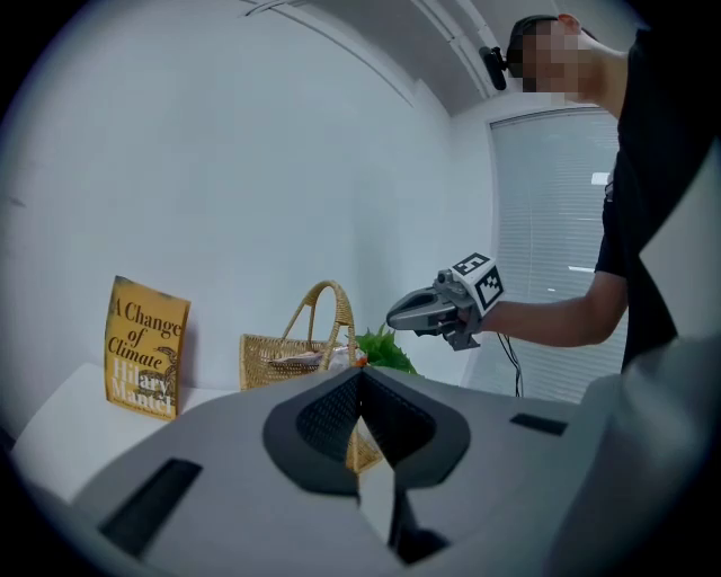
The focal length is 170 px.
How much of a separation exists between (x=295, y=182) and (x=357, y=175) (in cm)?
21.5

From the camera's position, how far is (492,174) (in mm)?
685

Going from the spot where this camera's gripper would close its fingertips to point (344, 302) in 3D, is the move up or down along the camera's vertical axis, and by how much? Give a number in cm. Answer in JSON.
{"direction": "up", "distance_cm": 3.3}

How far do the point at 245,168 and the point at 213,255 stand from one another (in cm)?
22.6

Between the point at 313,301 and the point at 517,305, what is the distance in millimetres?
372

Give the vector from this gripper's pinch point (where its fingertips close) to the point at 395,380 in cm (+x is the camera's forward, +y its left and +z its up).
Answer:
(-2.5, -1.2, 0.2)

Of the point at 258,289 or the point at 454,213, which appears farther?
the point at 454,213

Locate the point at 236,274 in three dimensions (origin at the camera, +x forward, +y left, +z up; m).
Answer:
(0.350, 0.291, 0.027)

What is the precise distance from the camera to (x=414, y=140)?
2.168ft

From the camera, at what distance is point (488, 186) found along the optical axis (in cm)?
70.1

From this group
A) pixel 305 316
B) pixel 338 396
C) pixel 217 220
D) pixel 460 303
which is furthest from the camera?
pixel 305 316

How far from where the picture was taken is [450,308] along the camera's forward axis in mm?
240

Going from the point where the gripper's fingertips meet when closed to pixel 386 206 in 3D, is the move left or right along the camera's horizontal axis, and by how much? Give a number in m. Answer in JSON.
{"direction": "right", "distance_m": 0.093}

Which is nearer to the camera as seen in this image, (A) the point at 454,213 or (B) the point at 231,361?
(B) the point at 231,361

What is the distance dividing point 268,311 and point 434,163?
1.028m

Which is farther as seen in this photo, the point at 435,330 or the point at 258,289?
the point at 258,289

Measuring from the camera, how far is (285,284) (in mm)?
422

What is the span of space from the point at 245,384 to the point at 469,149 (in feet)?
4.689

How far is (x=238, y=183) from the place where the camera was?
321 millimetres

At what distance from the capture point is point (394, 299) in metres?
0.654

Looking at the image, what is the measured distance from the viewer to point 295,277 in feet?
1.429

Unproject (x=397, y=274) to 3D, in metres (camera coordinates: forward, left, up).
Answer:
(0.649, -0.145, 0.044)

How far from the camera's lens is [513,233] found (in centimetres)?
60.5

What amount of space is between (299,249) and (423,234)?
54.7cm

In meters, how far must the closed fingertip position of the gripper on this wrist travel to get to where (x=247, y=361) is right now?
0.171

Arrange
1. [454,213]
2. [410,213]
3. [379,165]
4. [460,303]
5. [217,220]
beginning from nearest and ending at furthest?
[460,303], [217,220], [379,165], [410,213], [454,213]

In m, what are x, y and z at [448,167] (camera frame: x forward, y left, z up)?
(0.855, -0.550, 0.732)
